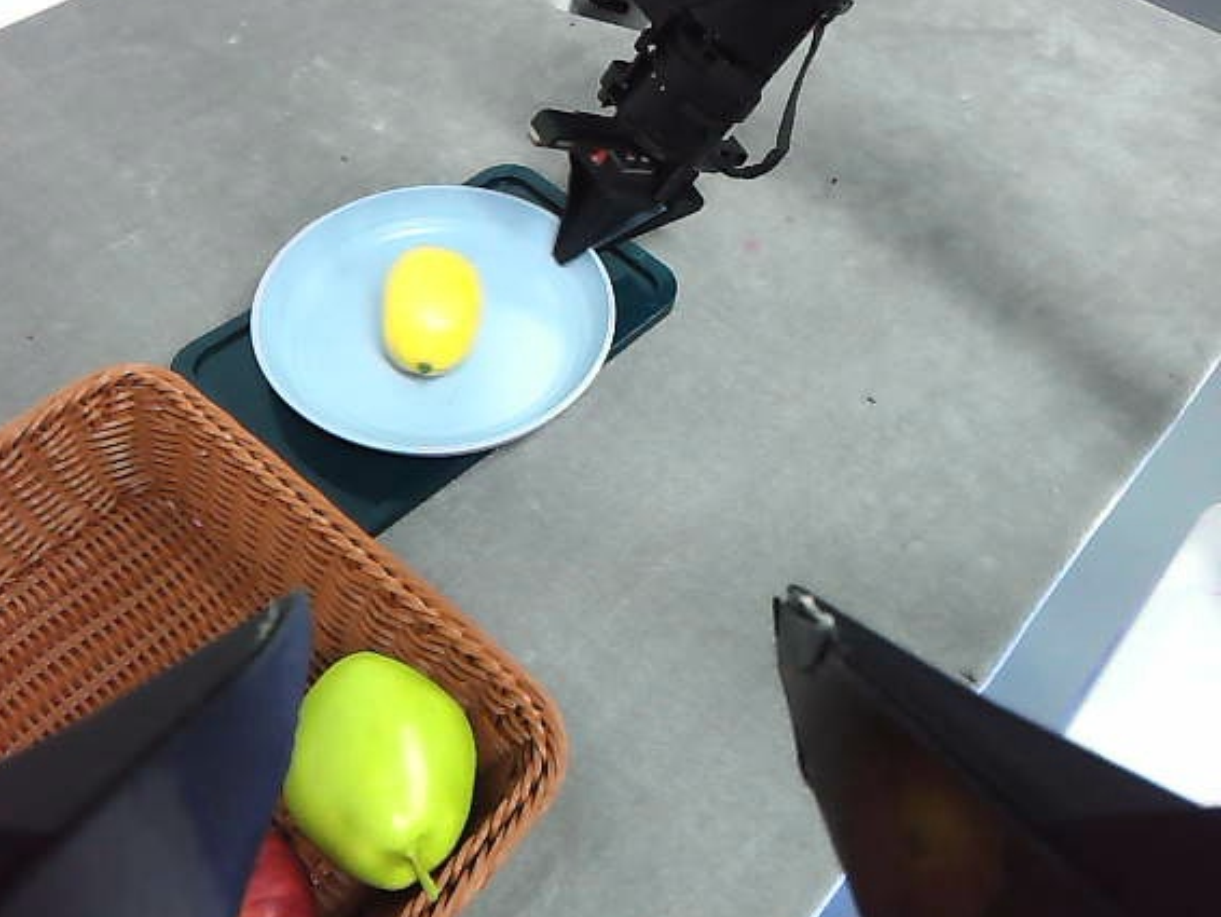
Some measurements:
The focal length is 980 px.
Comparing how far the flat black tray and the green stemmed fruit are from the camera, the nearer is the green stemmed fruit.
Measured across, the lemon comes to 55 mm.
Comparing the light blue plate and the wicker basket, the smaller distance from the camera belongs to the wicker basket.
